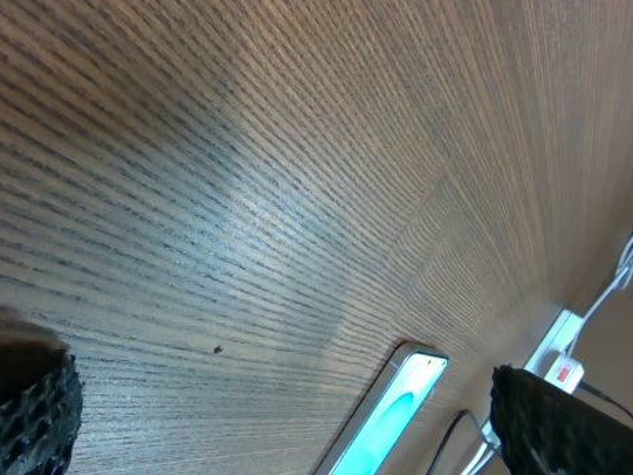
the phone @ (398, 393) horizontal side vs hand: right
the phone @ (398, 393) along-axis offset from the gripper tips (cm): 10
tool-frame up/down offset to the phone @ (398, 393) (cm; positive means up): -11
